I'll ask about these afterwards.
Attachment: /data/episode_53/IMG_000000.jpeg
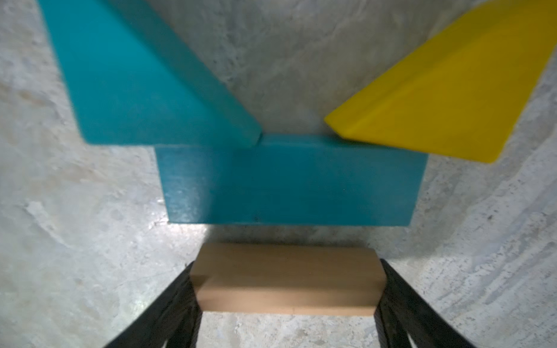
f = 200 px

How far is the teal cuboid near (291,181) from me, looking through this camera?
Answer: Approx. 67 mm.
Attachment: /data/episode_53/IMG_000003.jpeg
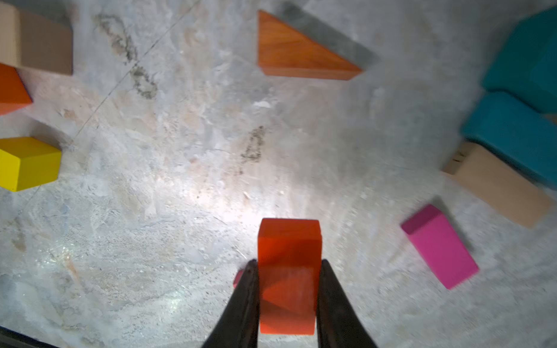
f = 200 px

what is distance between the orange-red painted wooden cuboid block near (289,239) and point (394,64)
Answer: Approx. 135 mm.
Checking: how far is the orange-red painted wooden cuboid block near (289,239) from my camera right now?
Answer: Approx. 78 mm.
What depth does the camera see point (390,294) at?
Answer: Approx. 174 mm.
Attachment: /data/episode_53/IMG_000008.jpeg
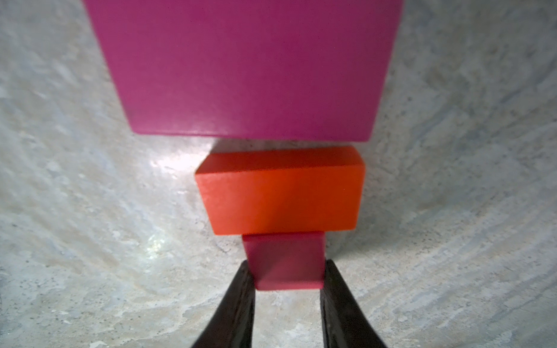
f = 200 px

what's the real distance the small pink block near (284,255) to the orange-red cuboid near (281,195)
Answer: Approx. 26 mm.
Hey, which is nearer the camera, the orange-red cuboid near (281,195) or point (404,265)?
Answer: The orange-red cuboid near (281,195).
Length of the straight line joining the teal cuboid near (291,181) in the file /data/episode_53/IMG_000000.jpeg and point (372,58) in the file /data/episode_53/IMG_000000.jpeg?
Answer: Approx. 48 mm.
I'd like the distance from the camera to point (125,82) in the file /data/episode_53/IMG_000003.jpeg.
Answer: Approx. 142 mm.
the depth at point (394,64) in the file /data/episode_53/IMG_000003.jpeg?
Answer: Approx. 137 mm.
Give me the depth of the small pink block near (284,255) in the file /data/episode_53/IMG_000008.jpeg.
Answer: Approx. 79 mm.
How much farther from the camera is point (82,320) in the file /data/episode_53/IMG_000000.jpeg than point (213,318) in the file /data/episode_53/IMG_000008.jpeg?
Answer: 42 mm.
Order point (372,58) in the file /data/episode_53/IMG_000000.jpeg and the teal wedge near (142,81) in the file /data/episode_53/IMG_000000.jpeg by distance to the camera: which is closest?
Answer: The teal wedge near (142,81) in the file /data/episode_53/IMG_000000.jpeg.
